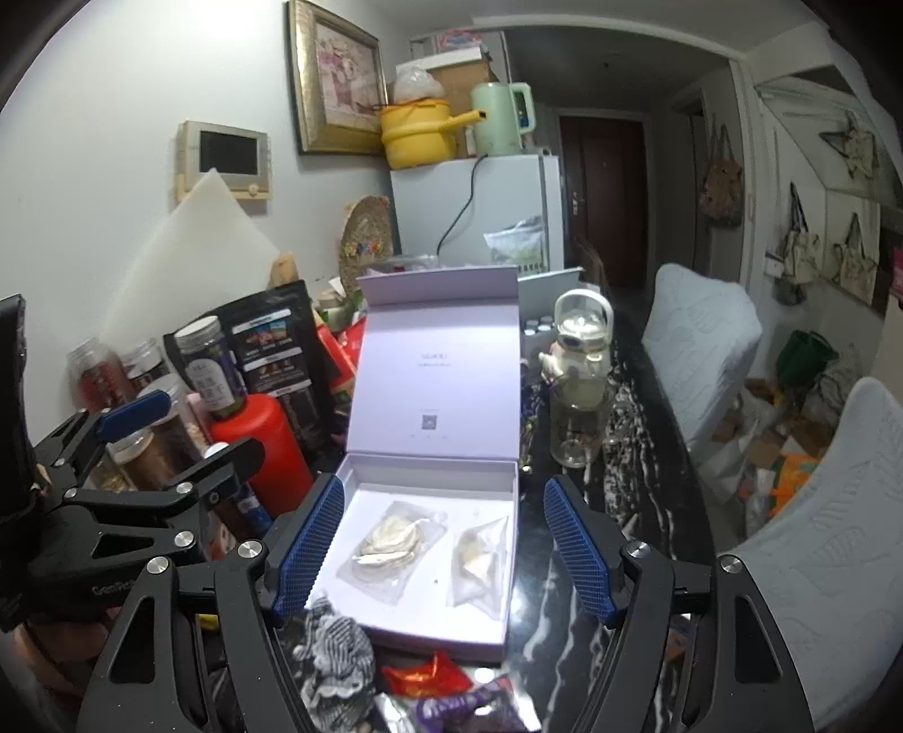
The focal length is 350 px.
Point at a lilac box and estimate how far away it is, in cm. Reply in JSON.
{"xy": [434, 433], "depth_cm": 42.5}
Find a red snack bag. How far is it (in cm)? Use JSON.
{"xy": [440, 678], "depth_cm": 21.3}
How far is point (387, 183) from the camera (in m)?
1.064
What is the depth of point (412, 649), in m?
0.254
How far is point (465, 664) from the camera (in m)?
0.244
